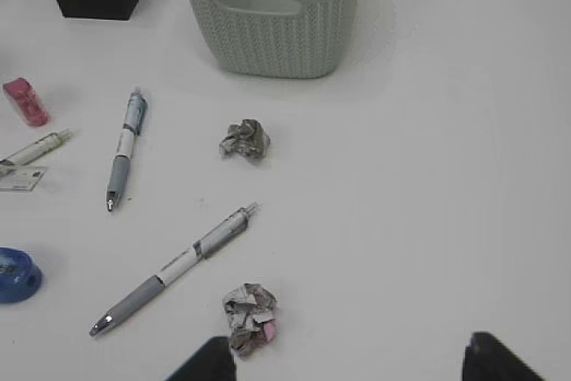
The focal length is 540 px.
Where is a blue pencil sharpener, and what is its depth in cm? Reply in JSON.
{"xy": [20, 275], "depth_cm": 37.0}
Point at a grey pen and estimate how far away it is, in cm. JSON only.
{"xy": [137, 105], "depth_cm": 48.9}
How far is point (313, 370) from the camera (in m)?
0.352
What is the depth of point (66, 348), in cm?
35.6
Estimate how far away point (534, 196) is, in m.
0.447
